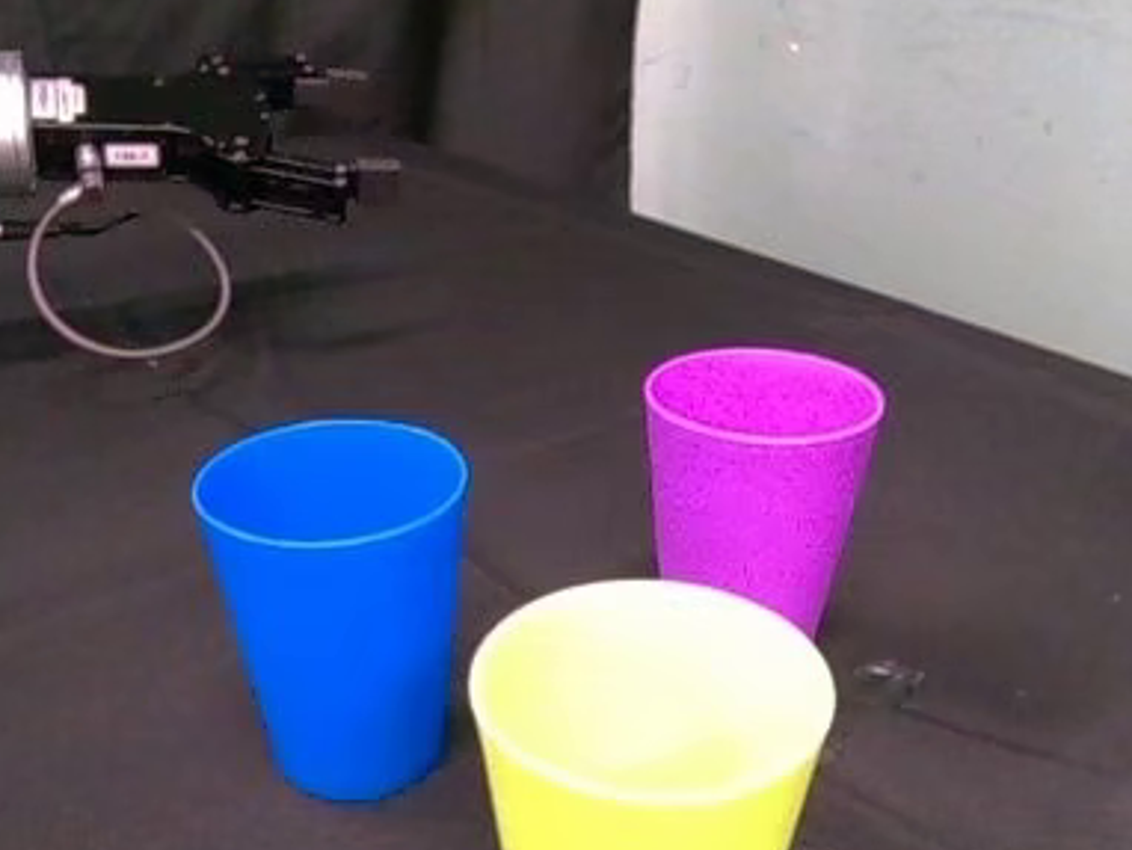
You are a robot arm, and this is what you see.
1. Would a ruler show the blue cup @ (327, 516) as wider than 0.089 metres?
no
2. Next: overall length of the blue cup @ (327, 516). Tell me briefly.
Approximately 0.094 metres.
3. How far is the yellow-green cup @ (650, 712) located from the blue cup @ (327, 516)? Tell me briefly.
~0.114 metres
